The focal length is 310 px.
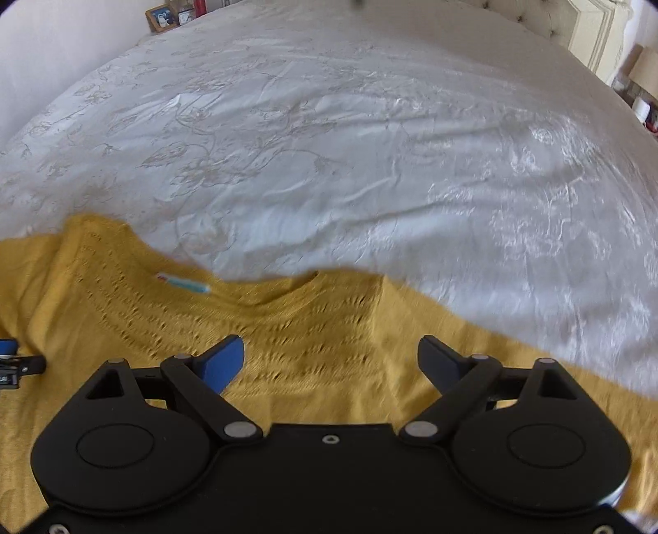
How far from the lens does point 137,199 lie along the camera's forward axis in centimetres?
26.8

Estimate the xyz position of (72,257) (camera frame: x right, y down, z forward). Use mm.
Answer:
(-255, -12, 216)

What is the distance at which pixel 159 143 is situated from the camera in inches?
12.75

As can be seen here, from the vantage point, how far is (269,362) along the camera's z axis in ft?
0.61

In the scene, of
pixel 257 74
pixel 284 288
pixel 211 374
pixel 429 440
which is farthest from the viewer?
pixel 257 74

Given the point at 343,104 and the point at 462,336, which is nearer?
the point at 462,336

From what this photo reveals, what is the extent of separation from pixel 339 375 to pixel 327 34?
795 mm

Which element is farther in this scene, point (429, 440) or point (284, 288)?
point (284, 288)

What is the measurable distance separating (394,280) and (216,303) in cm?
13.1

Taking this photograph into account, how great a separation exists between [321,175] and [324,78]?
10.63 inches

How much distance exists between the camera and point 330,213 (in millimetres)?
259

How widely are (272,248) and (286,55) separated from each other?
501mm

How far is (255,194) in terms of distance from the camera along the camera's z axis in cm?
27.1

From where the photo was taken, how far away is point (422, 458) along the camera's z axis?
4.8 centimetres

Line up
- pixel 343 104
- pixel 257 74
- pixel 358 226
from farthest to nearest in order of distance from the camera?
pixel 257 74 → pixel 343 104 → pixel 358 226

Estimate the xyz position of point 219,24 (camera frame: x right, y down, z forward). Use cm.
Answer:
(-36.3, -78.6, 68.5)

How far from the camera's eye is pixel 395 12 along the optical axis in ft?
2.41

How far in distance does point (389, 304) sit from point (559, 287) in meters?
0.17

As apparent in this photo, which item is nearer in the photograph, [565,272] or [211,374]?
[211,374]

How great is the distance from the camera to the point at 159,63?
516 millimetres

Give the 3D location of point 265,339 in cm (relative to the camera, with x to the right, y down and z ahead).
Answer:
(-4.6, 4.7, 19.6)

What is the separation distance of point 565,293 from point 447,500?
26.5 cm

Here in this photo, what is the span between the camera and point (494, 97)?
44.6cm
